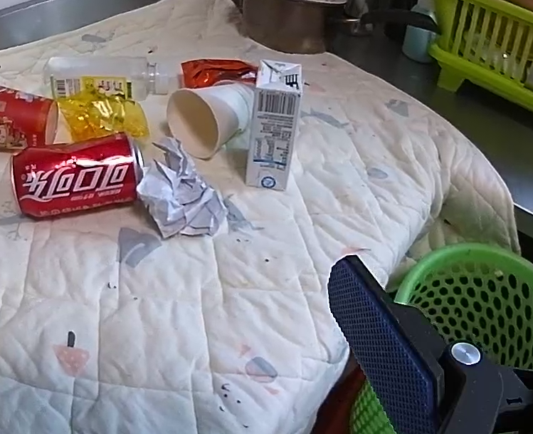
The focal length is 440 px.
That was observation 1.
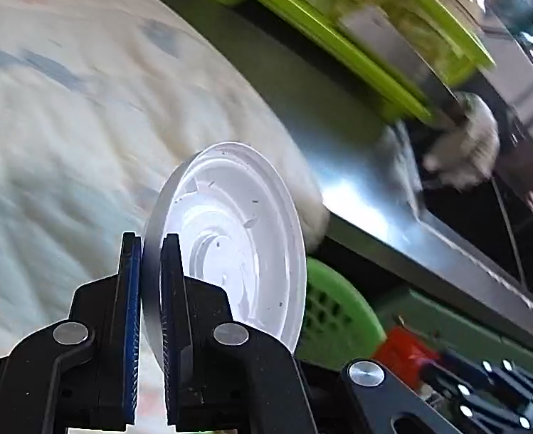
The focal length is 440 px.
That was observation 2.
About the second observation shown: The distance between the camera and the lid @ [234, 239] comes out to 6.1 inches.
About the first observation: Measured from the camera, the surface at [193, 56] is 25.3 inches away.
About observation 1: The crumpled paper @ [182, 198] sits 14.2 inches from the camera.
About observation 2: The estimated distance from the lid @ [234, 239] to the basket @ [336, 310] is 14.1 inches.
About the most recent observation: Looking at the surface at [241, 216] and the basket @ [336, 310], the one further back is the basket @ [336, 310].
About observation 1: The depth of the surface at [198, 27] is 28.2 inches.
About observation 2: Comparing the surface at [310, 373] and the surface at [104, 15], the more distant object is the surface at [104, 15].
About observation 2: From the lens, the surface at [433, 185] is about 23.8 inches away.
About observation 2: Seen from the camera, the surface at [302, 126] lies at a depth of 17.6 inches.
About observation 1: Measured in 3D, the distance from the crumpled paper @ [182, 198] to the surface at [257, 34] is 17.4 inches.
